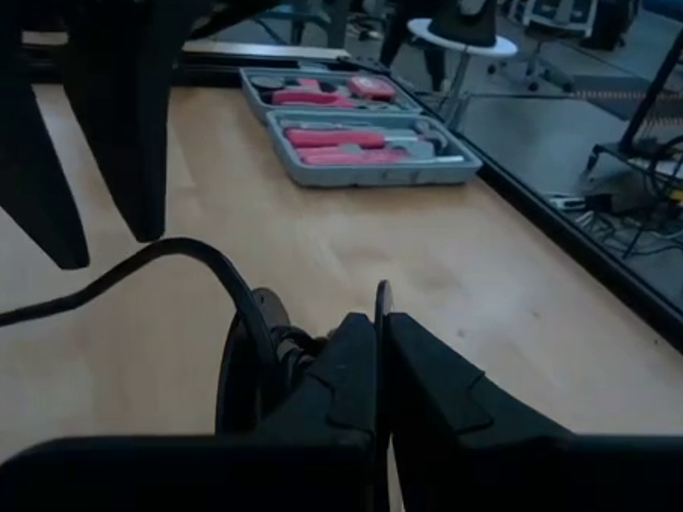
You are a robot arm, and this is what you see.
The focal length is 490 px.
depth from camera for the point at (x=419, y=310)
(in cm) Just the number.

34.7

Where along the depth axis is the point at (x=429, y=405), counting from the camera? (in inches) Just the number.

2.7

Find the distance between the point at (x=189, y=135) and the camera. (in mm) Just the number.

487

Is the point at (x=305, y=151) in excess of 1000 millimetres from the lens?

No

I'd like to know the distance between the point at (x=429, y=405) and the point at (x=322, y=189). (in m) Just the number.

0.392

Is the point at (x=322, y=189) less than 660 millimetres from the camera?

Yes

